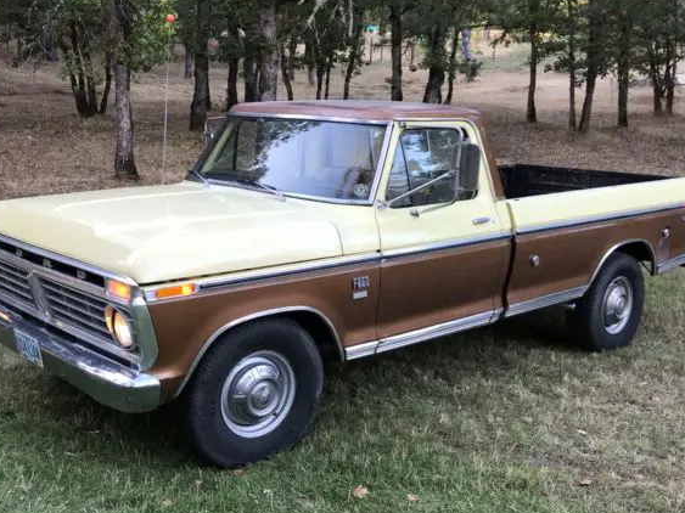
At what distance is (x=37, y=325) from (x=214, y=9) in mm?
17054

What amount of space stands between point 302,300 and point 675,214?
13.3ft

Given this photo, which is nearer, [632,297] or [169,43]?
[632,297]

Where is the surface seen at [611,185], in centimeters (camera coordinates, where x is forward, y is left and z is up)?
(690, -242, 64)

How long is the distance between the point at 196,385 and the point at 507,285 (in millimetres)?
2492

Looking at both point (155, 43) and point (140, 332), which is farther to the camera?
point (155, 43)

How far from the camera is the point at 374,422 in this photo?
470cm

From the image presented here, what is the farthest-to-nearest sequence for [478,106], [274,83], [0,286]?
1. [478,106]
2. [274,83]
3. [0,286]

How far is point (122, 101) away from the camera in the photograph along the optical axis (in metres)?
13.8

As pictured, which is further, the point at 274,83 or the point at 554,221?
the point at 274,83

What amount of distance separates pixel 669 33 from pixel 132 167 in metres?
16.5

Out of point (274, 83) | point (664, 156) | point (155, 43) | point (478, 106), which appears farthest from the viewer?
point (478, 106)

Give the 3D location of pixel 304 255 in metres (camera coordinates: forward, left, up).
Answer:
(4.08, 0.20, 0.00)

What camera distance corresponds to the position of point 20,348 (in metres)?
4.17

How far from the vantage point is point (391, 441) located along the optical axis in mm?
4418

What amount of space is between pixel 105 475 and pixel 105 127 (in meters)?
19.2

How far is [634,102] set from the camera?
3610 centimetres

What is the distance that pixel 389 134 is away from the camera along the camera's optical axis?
4.68 metres

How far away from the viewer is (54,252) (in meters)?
3.93

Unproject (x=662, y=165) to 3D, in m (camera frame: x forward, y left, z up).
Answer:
(18.66, -7.79, 2.21)

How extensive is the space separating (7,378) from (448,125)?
339 cm

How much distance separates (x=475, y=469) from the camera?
412 centimetres

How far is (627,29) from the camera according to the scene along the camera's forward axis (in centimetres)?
2184
